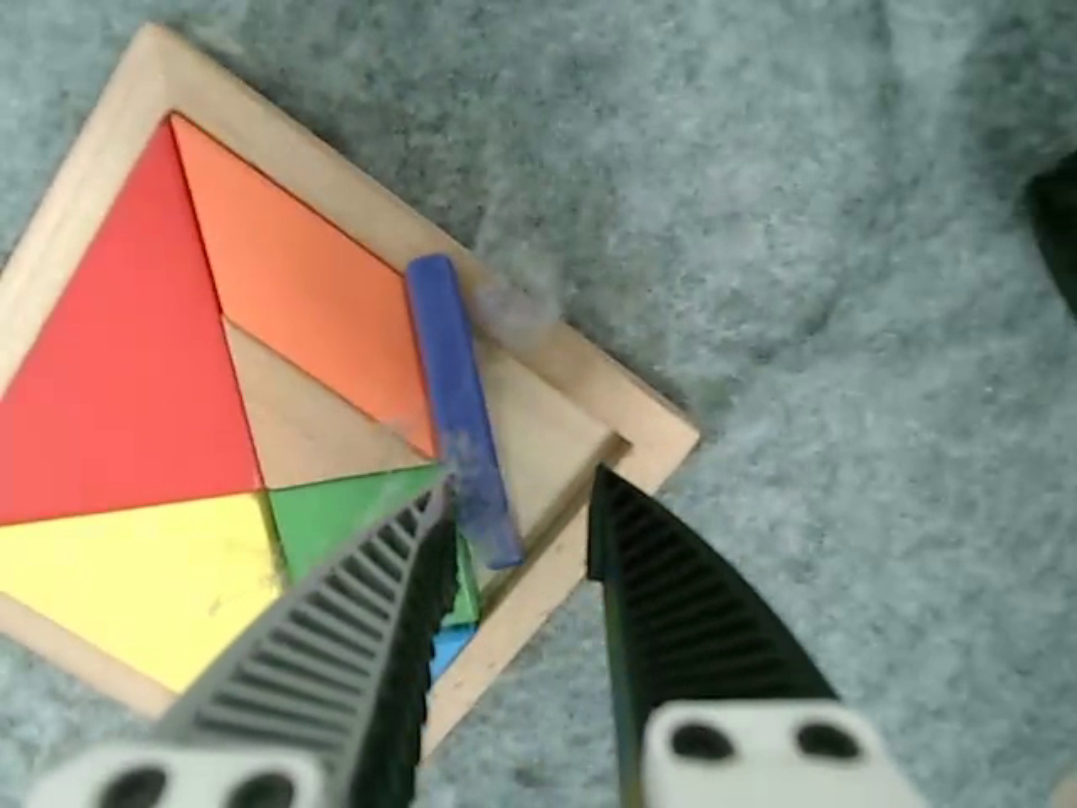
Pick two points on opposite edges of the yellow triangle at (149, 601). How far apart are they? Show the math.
Real span ~ 5.1 cm
Endpoints: (41, 616), (283, 583)
Span in pixels = sqrt((283 - 41)**2 + (616 - 583)**2) = 244 px
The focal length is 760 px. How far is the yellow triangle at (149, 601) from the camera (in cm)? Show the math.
Distance = focal length * real span / span in pixels = 760 * 5.1 / 244 = 15.9 cm
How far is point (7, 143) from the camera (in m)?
0.139
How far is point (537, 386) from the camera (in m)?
0.151
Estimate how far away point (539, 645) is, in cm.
17.1
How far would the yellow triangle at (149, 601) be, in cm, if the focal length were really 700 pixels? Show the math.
Distance = focal length * real span / span in pixels = 700 * 5.1 / 244 = 14.6 cm
